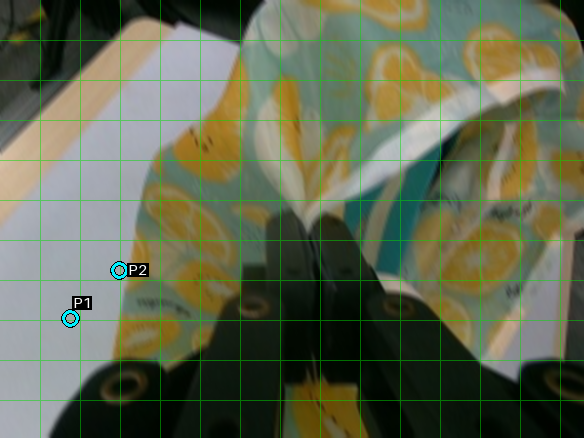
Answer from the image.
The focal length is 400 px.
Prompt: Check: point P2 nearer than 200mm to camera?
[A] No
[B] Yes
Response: [A]

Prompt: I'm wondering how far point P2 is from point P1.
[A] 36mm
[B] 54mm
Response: [B]

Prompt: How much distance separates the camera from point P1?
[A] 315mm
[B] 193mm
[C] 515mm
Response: [A]

